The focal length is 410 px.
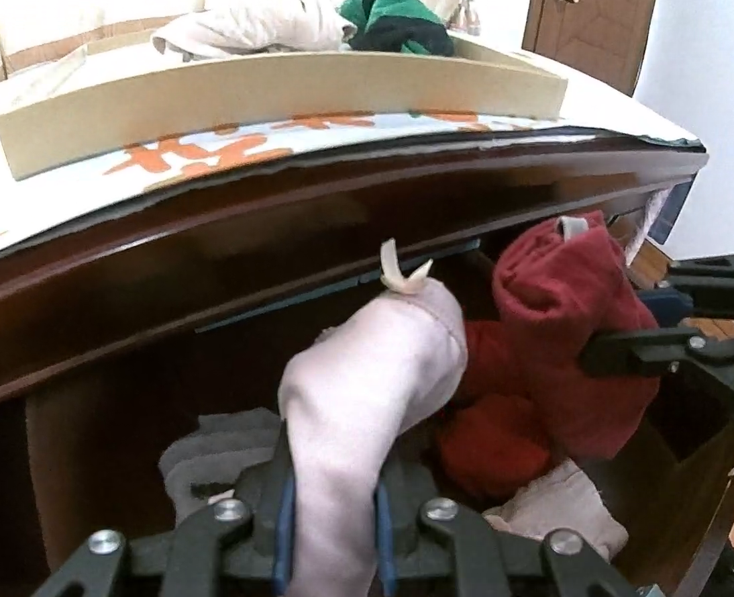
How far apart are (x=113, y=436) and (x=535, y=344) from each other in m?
0.22

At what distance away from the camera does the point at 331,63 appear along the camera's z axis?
0.15 meters

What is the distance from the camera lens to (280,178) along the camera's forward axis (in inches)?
5.05

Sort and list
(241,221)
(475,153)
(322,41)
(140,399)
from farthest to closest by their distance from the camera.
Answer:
(322,41) → (140,399) → (475,153) → (241,221)

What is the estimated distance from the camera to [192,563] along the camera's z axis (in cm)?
5.7

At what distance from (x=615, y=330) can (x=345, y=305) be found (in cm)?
19.2

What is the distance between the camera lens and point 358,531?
83mm

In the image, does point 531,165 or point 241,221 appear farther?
point 531,165

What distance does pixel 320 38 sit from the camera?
256 mm

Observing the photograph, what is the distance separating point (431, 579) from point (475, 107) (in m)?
0.21

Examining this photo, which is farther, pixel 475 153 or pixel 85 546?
pixel 475 153

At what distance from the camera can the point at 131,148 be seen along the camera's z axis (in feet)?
0.44

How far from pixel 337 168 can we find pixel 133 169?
0.233ft

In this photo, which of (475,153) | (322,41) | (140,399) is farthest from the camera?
(322,41)

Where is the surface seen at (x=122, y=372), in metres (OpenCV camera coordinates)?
(-0.156, 0.046, 0.227)

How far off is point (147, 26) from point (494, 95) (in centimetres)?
54.7

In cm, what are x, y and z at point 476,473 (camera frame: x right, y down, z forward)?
(5.8, 8.9, 19.4)

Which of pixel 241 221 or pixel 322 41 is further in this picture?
pixel 322 41

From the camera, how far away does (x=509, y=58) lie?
251mm

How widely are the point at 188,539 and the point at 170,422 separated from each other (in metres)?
0.17

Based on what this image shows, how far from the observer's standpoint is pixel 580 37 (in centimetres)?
97.2

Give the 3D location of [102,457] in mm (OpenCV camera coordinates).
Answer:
(-148, 88, 183)

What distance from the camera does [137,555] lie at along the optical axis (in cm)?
6.1
